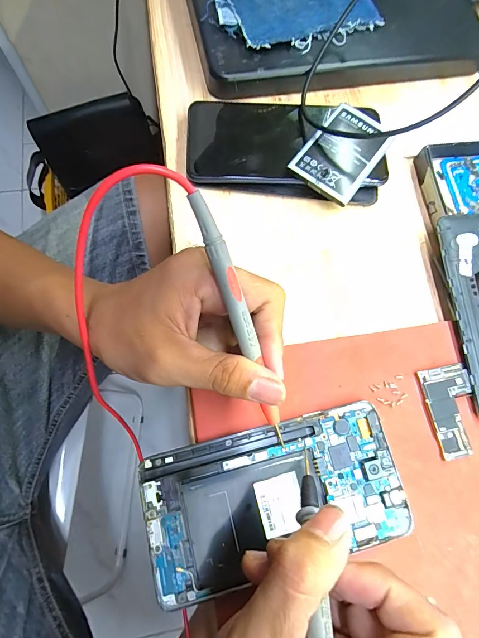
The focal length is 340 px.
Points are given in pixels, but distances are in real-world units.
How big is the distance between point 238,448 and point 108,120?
855 mm

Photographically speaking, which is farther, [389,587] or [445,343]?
[445,343]

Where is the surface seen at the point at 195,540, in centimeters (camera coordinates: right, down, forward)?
(-2.5, 12.4, 19.1)

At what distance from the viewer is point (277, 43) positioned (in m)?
0.276

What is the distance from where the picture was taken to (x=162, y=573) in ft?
0.606

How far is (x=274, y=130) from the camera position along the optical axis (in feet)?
1.469

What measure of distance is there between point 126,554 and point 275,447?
831mm

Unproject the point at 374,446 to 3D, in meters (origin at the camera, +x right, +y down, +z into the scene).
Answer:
(0.082, 0.078, 0.208)

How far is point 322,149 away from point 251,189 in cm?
6.2

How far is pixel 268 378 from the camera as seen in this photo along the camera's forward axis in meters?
0.168

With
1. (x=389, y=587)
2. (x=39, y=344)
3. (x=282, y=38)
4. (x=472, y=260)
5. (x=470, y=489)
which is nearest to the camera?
(x=389, y=587)

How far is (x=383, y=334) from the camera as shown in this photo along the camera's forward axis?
23.6 centimetres

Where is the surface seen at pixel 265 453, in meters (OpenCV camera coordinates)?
(0.015, 0.080, 0.202)

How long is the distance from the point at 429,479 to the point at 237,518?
0.121 m

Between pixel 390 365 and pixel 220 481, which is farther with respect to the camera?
pixel 390 365

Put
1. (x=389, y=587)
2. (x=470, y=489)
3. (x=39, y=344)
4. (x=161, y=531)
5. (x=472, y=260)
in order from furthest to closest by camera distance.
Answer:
(x=39, y=344)
(x=472, y=260)
(x=470, y=489)
(x=161, y=531)
(x=389, y=587)

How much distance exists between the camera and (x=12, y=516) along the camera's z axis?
1.175 feet

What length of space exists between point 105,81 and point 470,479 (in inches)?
37.49

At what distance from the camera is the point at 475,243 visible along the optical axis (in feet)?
0.803

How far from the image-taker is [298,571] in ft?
0.422

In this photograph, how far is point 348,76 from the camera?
296 millimetres

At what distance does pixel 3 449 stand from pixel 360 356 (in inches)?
14.49

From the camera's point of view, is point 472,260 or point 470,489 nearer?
point 470,489
